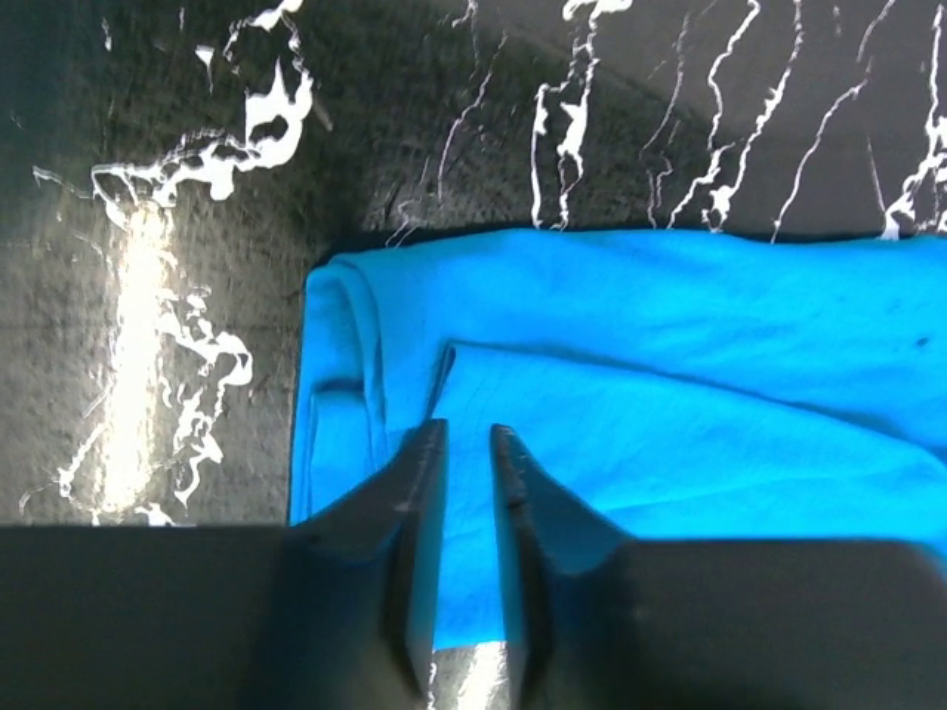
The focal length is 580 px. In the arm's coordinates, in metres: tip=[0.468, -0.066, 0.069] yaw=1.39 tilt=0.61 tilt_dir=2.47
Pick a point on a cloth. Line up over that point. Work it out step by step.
Cloth: pixel (718, 385)
Where the gripper would land: (424, 372)
Error right in the picture ~ 0.123 m
Error up in the picture ~ -0.018 m
Picture right, in the arm's axes = (cos(yaw), sin(yaw)) = (cos(1.39), sin(1.39)) = (0.180, 0.984)
Picture up, in the arm's axes = (-sin(yaw), cos(yaw)) = (-0.984, 0.180)
Move = error right * picture right + error up * picture up = 0.123 * (0.180, 0.984) + (-0.018) * (-0.984, 0.180) = (0.040, 0.118) m
Target = tip + move = (0.468, -0.066) + (0.040, 0.118) = (0.508, 0.052) m
Length of the move = sqrt(0.040**2 + 0.118**2) = 0.125 m
Lined up to begin with (within 0.02 m)? 0.125 >= 0.02, so no
